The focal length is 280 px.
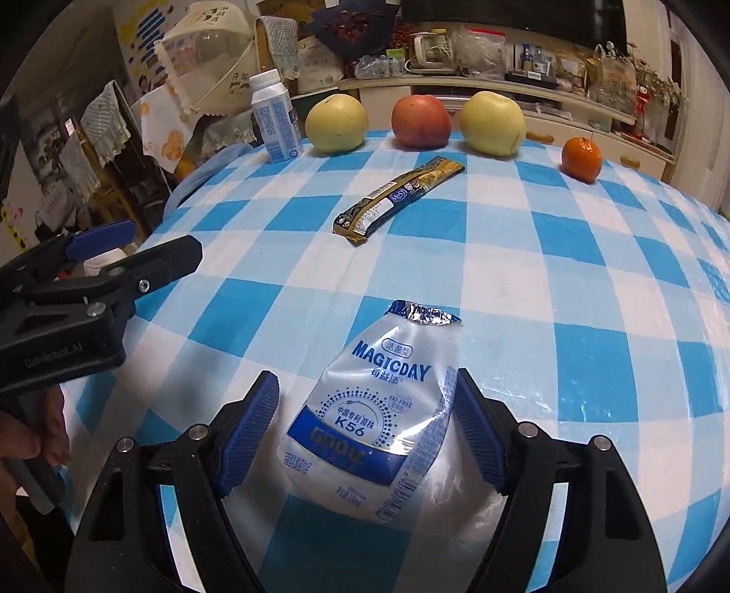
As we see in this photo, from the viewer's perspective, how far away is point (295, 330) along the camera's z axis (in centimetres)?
15.4

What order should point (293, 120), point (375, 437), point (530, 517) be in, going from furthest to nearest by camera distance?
point (293, 120)
point (375, 437)
point (530, 517)

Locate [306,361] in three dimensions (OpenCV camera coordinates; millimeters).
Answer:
(-31, 31, 140)

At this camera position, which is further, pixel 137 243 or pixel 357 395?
pixel 137 243

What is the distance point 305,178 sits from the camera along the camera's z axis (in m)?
0.284

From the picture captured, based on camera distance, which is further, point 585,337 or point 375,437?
point 585,337

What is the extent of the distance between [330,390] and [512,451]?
0.215 feet

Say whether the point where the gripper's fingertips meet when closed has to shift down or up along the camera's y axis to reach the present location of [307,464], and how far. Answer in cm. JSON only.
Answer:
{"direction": "down", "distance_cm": 1.8}

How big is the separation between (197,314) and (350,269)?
0.114 meters

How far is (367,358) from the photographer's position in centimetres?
10.7

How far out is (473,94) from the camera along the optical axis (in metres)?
0.930

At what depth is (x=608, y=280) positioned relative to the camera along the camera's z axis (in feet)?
0.455

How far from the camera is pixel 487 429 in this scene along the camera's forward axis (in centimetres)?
7.3

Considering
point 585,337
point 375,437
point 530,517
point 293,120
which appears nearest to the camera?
point 530,517

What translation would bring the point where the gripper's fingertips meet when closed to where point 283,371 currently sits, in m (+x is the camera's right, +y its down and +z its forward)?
(-0.045, 0.000, 0.009)

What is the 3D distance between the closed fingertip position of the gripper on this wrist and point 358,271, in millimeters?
73

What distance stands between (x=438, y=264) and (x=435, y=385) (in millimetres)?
91

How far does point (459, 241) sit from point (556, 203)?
0.118 metres

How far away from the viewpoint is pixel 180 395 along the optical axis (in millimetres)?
134

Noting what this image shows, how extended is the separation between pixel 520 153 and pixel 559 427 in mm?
311

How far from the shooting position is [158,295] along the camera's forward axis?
0.199m

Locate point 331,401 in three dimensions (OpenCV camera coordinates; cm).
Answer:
(-1.3, 3.6, 9.5)

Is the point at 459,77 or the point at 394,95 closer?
the point at 459,77

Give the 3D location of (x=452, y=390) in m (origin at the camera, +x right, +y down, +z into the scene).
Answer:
(0.032, 0.033, 0.099)

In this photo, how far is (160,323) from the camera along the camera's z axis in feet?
0.578

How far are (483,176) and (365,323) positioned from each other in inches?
7.69

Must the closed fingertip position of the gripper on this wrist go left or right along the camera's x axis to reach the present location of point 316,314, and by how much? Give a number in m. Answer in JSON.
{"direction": "left", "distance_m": 0.030}
